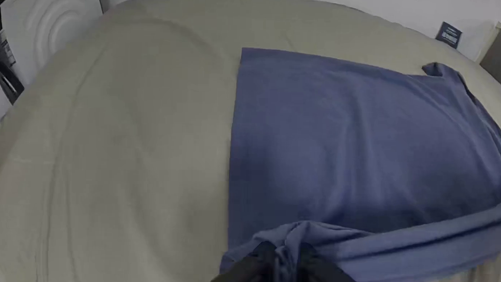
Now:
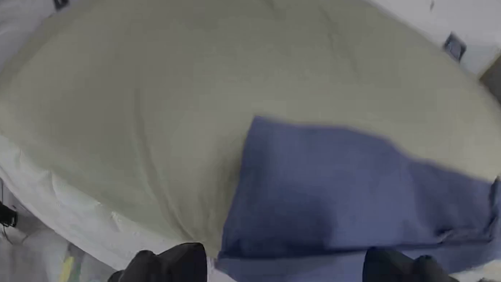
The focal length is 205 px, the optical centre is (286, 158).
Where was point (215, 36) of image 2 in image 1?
[130, 177]
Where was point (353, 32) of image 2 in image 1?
[332, 72]
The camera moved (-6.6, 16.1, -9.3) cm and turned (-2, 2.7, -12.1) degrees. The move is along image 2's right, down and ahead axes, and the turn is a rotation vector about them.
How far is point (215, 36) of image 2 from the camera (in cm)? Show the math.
Same point in image 1: (130, 177)
Lens distortion: too large to triangulate
Depth by eye ≈ 26.1 cm
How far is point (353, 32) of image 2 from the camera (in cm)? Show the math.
Same point in image 1: (332, 72)
Lens distortion: too large to triangulate
Depth by eye ≈ 40.9 cm
